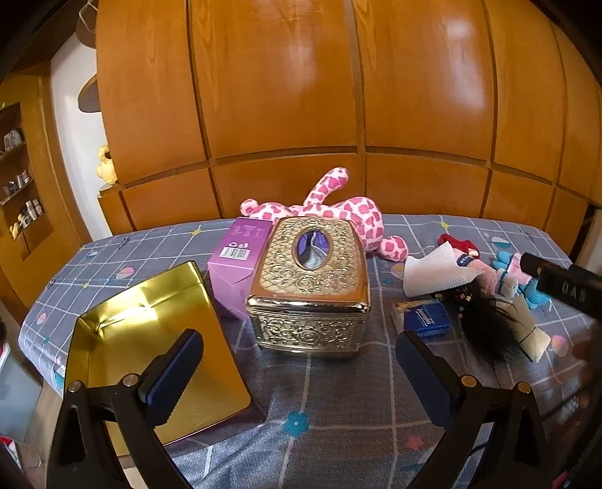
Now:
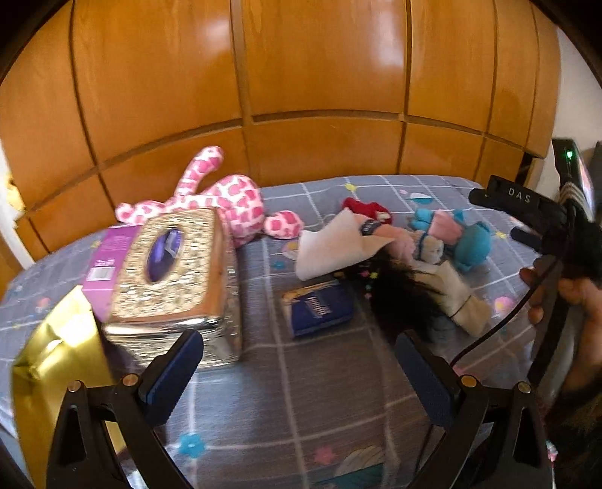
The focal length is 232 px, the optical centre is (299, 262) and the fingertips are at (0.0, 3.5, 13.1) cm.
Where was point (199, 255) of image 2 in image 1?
[347, 254]
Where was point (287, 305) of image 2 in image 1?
[400, 312]
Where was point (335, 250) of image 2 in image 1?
[437, 274]
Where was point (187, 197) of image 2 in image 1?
[322, 207]
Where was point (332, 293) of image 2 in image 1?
[435, 308]
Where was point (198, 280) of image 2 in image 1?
[350, 274]
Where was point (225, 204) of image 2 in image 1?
[356, 220]
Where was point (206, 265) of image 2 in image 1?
[355, 263]
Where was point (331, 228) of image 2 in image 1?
[433, 256]
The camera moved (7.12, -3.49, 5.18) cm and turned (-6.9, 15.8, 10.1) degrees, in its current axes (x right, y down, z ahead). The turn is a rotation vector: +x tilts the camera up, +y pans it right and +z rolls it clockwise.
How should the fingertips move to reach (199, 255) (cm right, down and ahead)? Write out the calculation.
In image 1: (347, 254)
Lens distortion: too large to triangulate
Estimated depth ≈ 19.9 cm
Right of the camera ≈ -9.2 cm
Down from the camera ≈ -0.7 cm
Offset = (right, down, depth) - fingertips = (-9.2, -0.7, 19.9) - (0.0, 3.5, 13.1) = (-9.2, -4.2, 6.8) cm
Would closing now pinch that exact spot? no
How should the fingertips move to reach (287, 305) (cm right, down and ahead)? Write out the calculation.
In image 1: (400, 312)
Lens distortion: too large to triangulate
Estimated depth ≈ 25.6 cm
Right of the camera = (x - centre x) · depth / focal length = (287 - 299) · 25.6 / 232 = -1.3 cm
Down from the camera = (y - centre y) · depth / focal length = (305 - 262) · 25.6 / 232 = 4.7 cm
Offset = (right, down, depth) - fingertips = (-1.3, 4.7, 25.6) - (0.0, 3.5, 13.1) = (-1.3, 1.2, 12.5) cm
Would closing now pinch that exact spot? no
